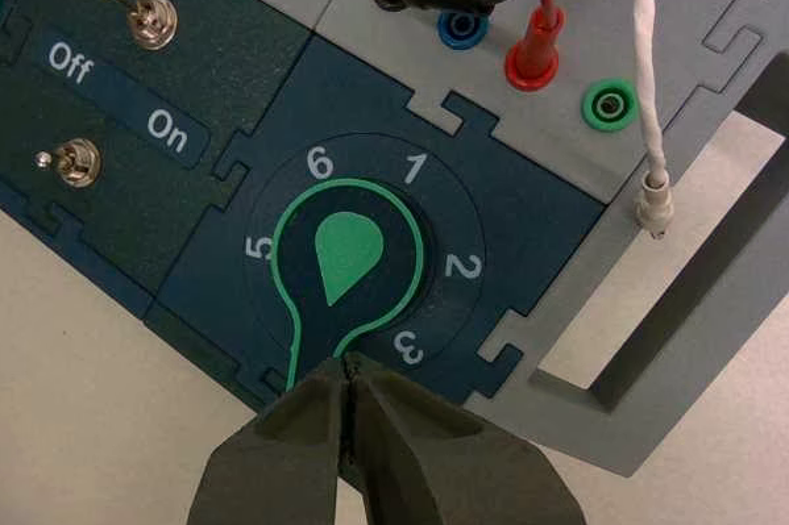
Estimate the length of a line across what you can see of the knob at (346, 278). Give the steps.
Physical size ≈ 4.0 cm
Endpoints: (277, 288), (423, 269)
Apparent size = √((423 − 277)² + (288 − 269)²) = 147 px
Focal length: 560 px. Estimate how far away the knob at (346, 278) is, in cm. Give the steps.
Distance = focal length × physical size ÷ apparent size = 560 × 4.0 ÷ 147 = 15.2 cm
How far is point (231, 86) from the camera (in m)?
0.177
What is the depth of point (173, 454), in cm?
28.5
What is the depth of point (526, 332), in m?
0.156
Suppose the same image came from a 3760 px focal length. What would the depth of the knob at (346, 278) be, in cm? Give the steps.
Distance = focal length × physical size ÷ apparent size = 3760 × 4.0 ÷ 147 = 102.3 cm
